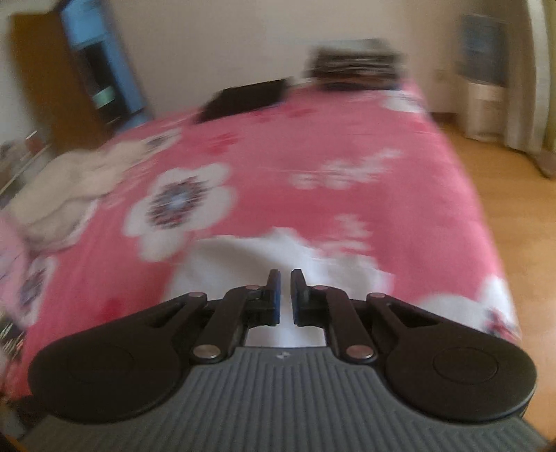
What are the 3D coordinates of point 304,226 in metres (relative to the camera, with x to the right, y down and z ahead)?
(0.025, 0.009, 0.313)

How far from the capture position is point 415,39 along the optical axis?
3.665ft

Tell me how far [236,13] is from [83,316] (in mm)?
1690

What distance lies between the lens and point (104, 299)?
0.301 metres

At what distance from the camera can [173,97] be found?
169.1 centimetres

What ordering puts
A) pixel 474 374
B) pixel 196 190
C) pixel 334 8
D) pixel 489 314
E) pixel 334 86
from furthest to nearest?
pixel 334 8 > pixel 334 86 > pixel 196 190 > pixel 489 314 > pixel 474 374

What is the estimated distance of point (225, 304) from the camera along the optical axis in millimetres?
82

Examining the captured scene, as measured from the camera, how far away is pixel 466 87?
3.536 ft

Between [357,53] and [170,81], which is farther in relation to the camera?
[170,81]

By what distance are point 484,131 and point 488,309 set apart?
5.306 feet

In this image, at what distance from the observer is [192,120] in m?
0.799

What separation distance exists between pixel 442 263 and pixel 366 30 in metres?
1.516

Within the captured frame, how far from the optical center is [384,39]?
1.177m

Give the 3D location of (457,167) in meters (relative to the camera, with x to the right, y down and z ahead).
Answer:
(0.266, -0.079, 0.329)

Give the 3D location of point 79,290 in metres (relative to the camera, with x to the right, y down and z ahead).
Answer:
(-0.338, 0.120, 0.322)

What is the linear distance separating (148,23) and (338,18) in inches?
51.63

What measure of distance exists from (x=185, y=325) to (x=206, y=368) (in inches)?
0.82

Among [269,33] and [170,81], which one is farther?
[170,81]

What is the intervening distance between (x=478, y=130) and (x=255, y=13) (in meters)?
1.550

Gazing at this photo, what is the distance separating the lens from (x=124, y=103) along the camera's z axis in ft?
6.521

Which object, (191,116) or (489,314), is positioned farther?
(191,116)

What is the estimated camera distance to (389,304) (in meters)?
0.081

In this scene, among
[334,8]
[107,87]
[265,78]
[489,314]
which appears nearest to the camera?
[489,314]
